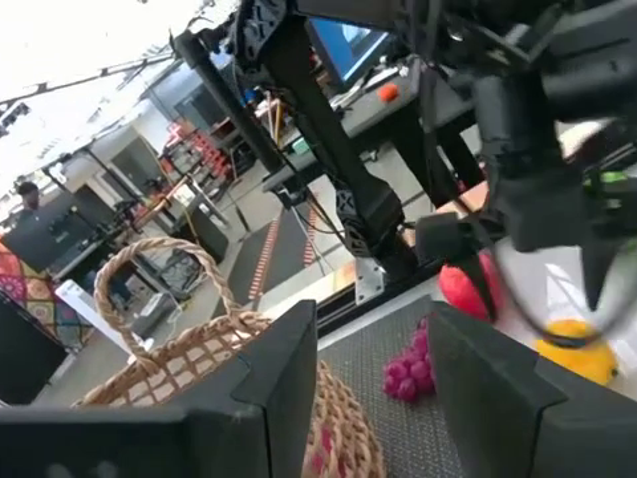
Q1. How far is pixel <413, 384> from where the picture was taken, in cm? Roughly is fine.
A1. 44cm

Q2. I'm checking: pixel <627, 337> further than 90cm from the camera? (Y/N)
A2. N

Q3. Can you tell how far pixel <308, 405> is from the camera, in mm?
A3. 91mm

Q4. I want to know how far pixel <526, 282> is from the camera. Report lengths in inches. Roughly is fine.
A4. 19in

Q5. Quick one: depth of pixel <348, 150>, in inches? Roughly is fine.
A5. 21in

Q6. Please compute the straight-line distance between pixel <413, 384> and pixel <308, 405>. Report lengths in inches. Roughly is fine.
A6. 15in

